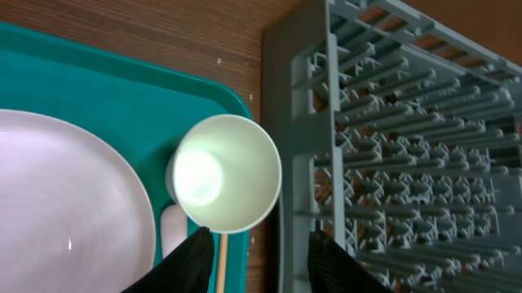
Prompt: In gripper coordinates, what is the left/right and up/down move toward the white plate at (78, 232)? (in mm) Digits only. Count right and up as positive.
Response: -136, -71

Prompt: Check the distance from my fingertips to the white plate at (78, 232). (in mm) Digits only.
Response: 172

